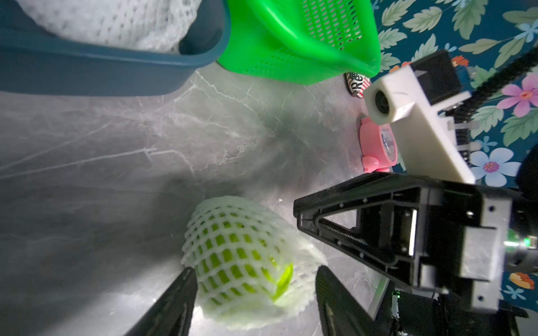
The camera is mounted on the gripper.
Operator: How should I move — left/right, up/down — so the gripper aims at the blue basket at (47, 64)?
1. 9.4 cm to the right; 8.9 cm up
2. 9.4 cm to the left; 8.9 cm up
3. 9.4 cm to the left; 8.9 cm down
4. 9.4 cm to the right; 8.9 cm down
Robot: 2
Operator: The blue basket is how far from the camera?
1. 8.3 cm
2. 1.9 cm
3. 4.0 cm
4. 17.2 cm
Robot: 1
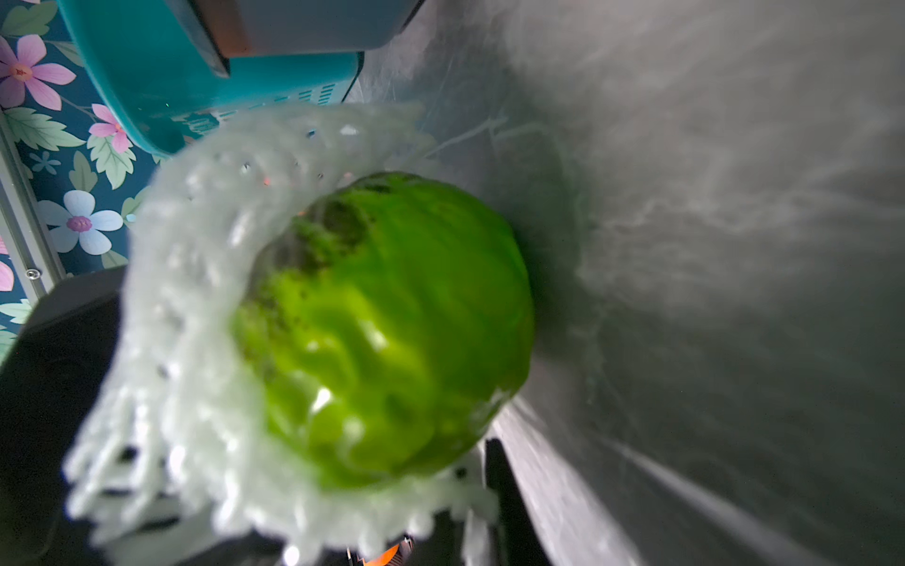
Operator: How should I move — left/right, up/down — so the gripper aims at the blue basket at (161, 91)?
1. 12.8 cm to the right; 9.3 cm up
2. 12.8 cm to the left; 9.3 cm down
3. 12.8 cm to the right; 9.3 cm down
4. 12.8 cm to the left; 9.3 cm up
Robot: 4
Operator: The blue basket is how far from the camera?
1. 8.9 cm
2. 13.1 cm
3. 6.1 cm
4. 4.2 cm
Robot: 2
